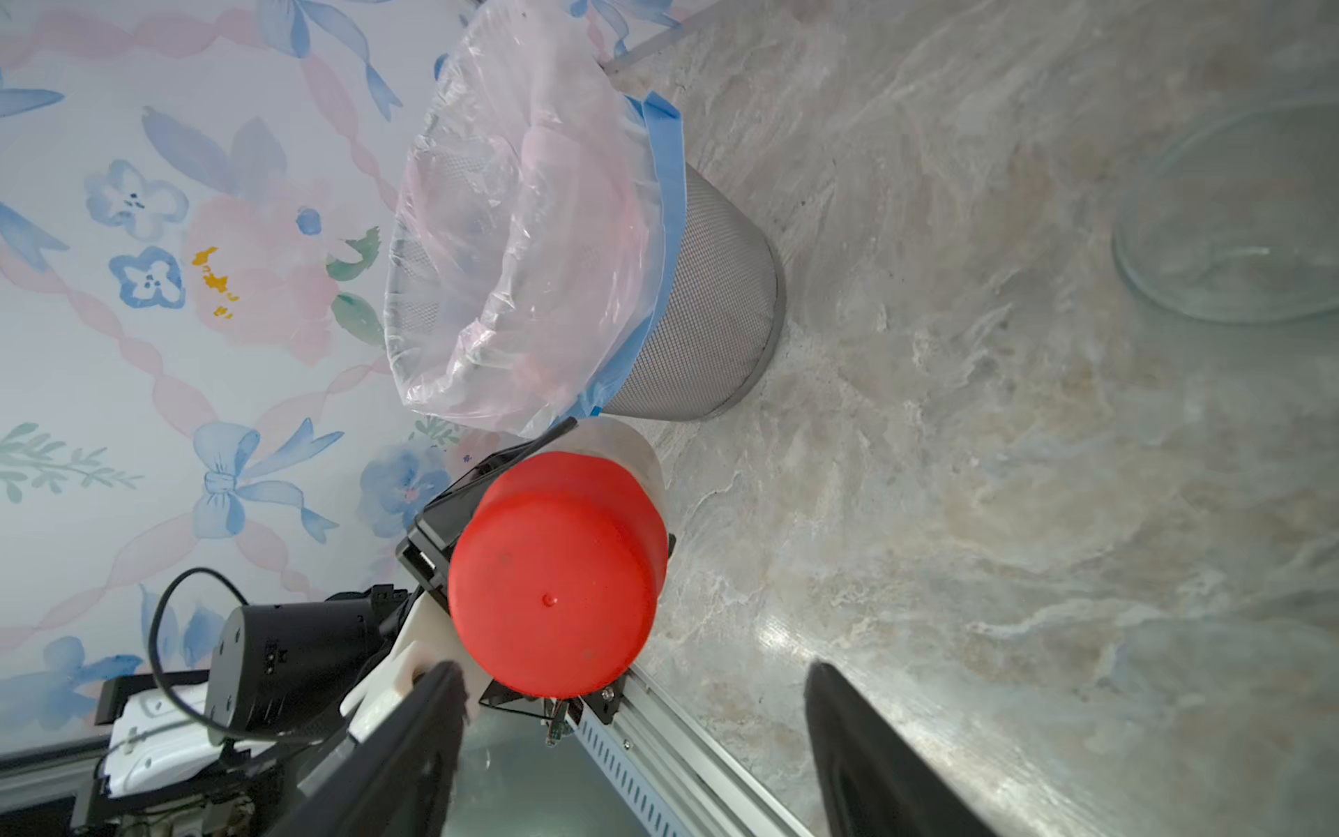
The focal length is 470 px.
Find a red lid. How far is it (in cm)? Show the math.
Pixel: (560, 556)
Edge pixels: (456, 548), (656, 599)
Apparent span = √((656 - 456)² + (599 - 548)²) = 206 px
Actual span ≈ 5.9 cm
Depth = focal length · actual span / apparent span = 470 · 5.9 / 206 = 13.5 cm
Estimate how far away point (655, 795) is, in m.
0.48
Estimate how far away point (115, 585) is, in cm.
54.1
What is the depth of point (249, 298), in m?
0.57
